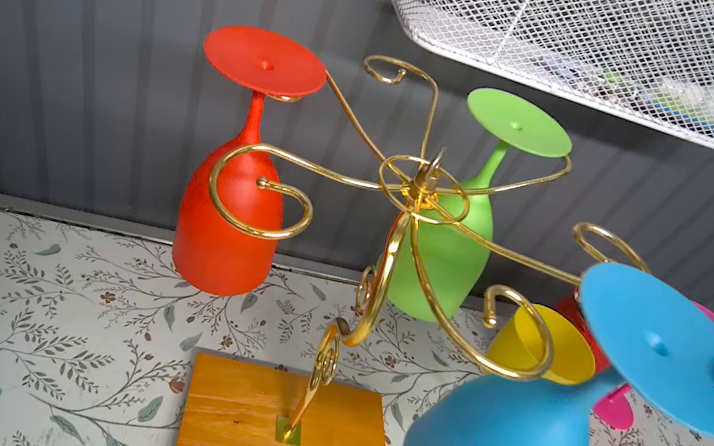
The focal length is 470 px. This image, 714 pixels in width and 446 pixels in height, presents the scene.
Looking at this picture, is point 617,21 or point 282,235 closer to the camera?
point 282,235

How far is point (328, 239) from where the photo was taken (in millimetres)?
673

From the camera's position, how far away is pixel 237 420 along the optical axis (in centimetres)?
44.8

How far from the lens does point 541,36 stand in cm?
40.4

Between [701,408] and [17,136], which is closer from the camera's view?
[701,408]

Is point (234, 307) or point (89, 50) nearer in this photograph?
point (89, 50)

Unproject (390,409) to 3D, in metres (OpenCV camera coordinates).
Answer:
(0.035, 0.205, 0.556)

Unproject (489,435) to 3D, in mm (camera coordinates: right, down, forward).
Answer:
(70, 108, 265)

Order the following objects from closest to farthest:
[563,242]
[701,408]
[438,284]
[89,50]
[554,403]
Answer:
[701,408] < [554,403] < [438,284] < [89,50] < [563,242]

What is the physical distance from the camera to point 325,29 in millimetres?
476

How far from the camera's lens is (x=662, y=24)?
0.43 m

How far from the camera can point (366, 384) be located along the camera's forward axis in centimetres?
56.6

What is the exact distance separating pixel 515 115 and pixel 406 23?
0.11 meters

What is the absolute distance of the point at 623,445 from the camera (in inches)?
26.06

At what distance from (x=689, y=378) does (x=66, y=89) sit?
1.858 feet

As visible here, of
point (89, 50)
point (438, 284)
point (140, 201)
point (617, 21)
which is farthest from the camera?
point (140, 201)

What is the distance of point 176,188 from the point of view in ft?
1.92

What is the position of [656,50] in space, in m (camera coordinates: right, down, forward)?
(0.258, -0.142, 0.450)

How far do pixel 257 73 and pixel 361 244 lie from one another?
0.44 meters

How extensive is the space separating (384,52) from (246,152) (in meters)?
0.25

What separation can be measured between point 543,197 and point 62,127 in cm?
61.4

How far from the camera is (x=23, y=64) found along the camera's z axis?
0.46 metres

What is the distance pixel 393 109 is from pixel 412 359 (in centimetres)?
29.6
